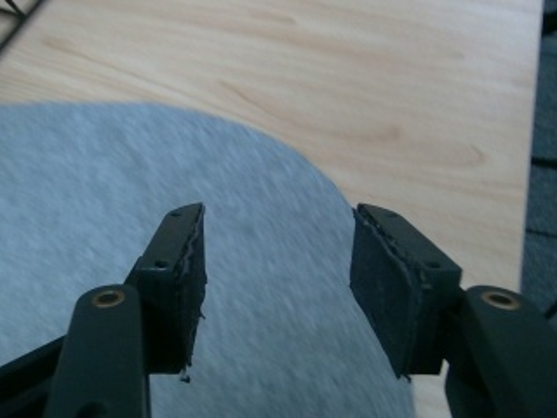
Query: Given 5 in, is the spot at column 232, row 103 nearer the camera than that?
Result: no
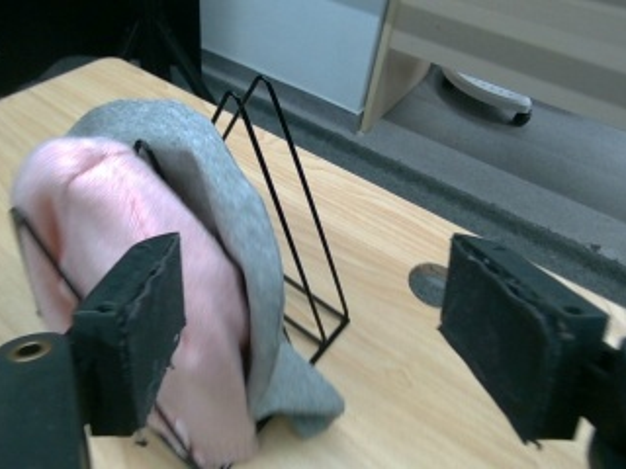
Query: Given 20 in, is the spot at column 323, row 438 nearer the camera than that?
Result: yes
